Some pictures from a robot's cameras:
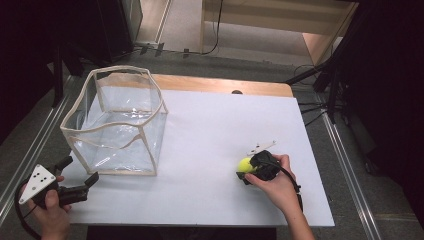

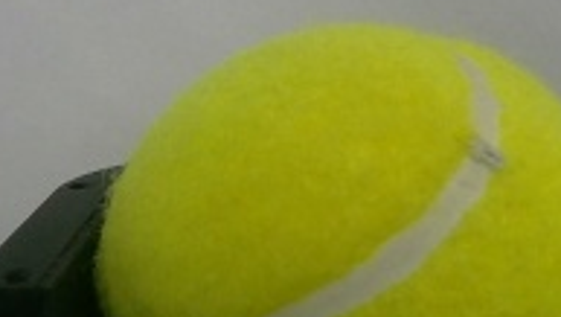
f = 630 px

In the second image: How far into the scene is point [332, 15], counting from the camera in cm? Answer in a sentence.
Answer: The camera sees point [332, 15] at a depth of 13.6 cm.
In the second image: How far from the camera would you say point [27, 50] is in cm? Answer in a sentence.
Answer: The camera's distance to point [27, 50] comes out to 13.8 cm.
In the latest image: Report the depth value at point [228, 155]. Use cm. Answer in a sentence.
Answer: The depth at point [228, 155] is 7.1 cm.
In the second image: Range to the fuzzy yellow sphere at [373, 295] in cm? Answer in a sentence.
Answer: The fuzzy yellow sphere at [373, 295] has a depth from the camera of 6.1 cm.
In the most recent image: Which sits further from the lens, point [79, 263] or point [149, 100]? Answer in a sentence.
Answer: Of point [149, 100] and point [79, 263], the one with the larger depth is point [149, 100].
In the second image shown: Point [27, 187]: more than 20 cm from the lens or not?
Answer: No.
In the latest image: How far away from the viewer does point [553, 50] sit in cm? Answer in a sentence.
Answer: Point [553, 50] has a depth from the camera of 13.2 cm.
